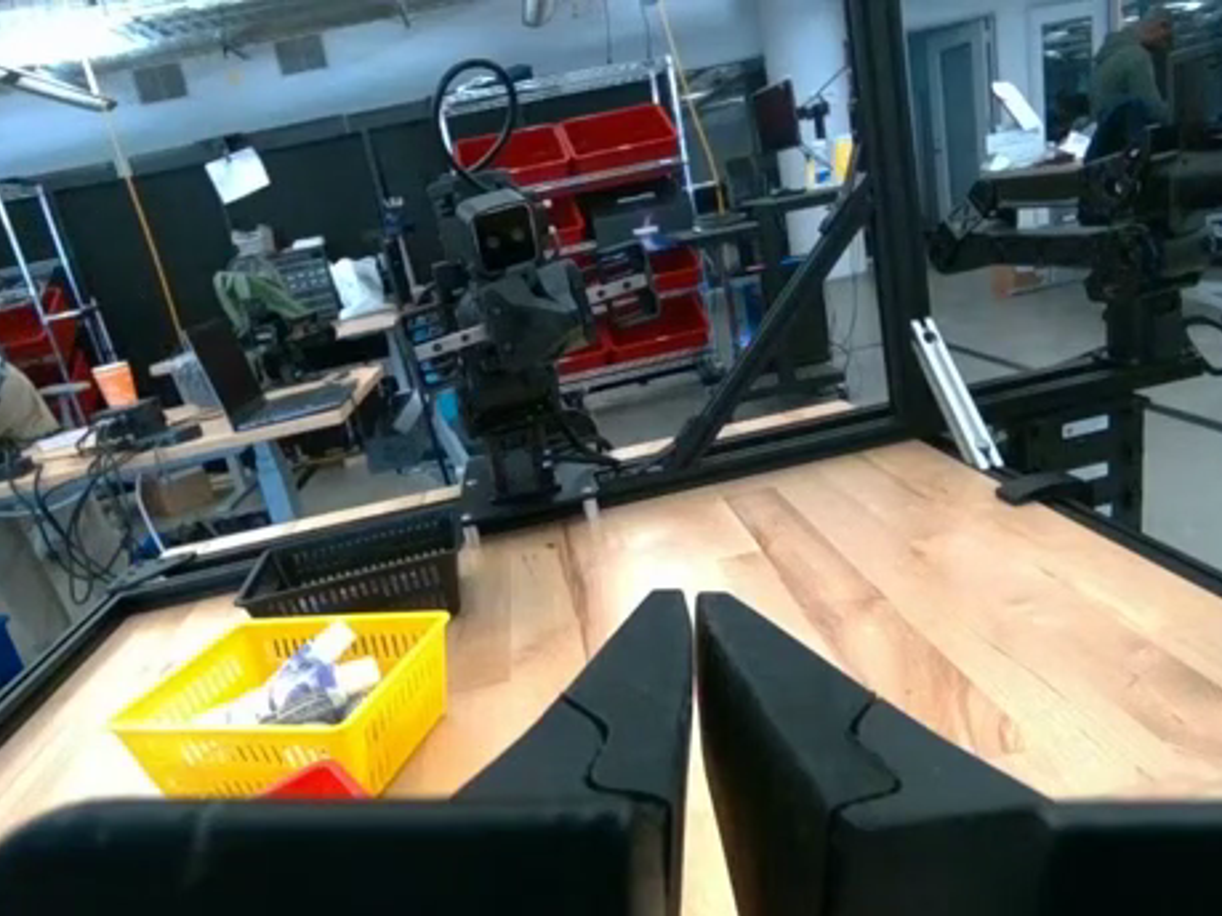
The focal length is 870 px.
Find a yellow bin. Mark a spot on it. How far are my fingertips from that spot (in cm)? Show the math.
Where the fingertips would meet: at (694, 638), depth ~ 11.0 cm
Yellow bin: at (201, 760), depth ~ 42.4 cm
Forward = object depth - fingertip depth = 42.4 - 11.0 = 31.4 cm
Right of the fingertips ~ -21.5 cm
Down from the fingertips ~ 11.5 cm
Total distance = sqrt(forward**2 + right**2 + down**2) = sqrt(31.4**2 + (-21.5)**2 + 11.5**2) = 39.8 cm
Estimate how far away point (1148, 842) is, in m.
0.035
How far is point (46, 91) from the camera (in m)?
3.932
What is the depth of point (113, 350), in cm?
400.1
